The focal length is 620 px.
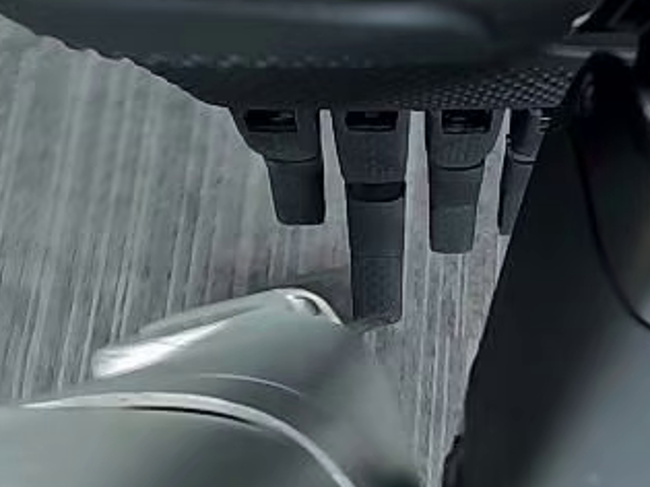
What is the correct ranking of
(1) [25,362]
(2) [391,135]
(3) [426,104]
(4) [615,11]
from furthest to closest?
(1) [25,362], (2) [391,135], (3) [426,104], (4) [615,11]

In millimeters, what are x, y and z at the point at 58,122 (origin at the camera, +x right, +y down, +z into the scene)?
(-235, -110, 606)

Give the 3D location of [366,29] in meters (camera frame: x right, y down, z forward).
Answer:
(0.004, -0.021, 0.062)

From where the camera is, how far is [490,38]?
0.201ft

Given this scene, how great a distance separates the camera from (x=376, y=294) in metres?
0.183

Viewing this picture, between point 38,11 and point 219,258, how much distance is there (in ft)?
1.786

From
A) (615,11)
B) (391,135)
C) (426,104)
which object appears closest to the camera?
(615,11)

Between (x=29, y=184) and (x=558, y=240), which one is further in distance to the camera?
(x=29, y=184)

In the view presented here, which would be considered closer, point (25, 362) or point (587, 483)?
point (587, 483)

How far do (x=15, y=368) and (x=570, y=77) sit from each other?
587 mm

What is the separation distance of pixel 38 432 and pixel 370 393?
71 mm

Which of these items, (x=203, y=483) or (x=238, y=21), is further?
(x=203, y=483)

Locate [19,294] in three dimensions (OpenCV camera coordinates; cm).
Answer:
(-25.4, 4.2, 58.2)

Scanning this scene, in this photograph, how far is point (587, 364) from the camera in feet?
0.202

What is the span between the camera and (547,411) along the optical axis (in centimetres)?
6.9

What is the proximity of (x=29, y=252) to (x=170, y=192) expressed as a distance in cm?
12.4

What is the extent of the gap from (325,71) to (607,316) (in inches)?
2.04

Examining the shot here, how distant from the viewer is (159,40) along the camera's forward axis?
0.068 metres

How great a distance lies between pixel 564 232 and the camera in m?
0.062

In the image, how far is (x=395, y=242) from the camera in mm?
168

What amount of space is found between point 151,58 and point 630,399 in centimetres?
6.5

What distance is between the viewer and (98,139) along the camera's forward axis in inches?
23.91

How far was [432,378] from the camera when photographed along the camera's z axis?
1.999 feet
